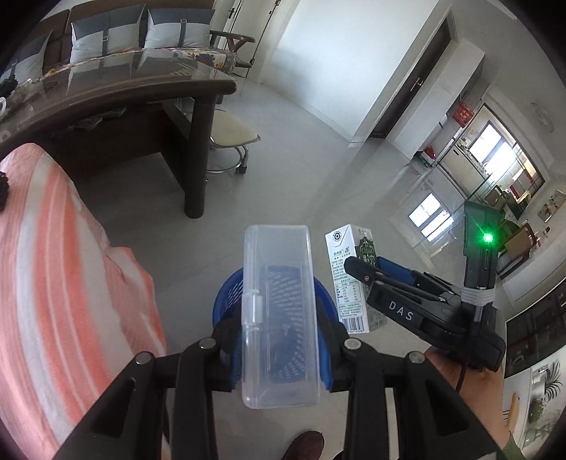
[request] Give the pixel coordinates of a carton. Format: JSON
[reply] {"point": [348, 280]}
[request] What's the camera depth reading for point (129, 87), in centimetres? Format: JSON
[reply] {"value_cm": 25.6}
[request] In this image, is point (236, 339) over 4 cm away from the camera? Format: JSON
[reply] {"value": true}
